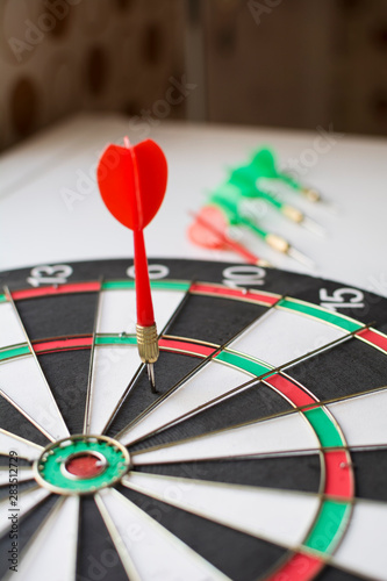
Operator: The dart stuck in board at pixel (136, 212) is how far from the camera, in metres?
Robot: 0.416 metres
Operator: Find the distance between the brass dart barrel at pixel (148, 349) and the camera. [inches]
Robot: 17.3 inches
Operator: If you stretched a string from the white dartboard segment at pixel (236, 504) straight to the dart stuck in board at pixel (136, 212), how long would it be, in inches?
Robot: 4.2 inches
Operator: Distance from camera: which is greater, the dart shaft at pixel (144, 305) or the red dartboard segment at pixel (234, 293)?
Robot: the red dartboard segment
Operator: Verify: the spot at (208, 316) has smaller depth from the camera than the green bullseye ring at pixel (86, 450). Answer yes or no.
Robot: no
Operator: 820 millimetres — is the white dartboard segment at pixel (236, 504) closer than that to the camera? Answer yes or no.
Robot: yes
